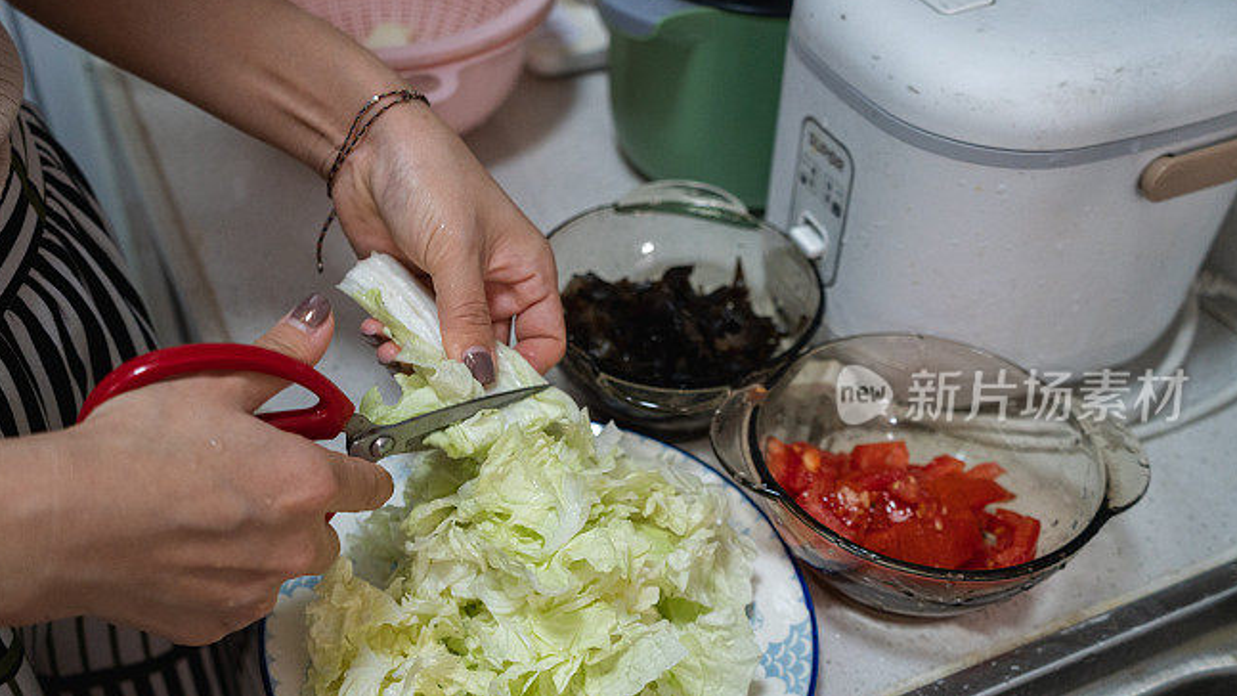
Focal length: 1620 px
<question>Camera-to-red-handled scissors seen at (310,379) range? A rough figure will do.</question>
<answer>27 inches from the camera.</answer>
<question>What does the red-handled scissors seen at (310,379) measure lengthwise? A rough figure will do.</question>
<answer>Probably 7 inches.</answer>
<question>The glass bowl of tomato seen at (926,471): how long? A rough figure will do.</question>
<answer>About 8 inches.</answer>
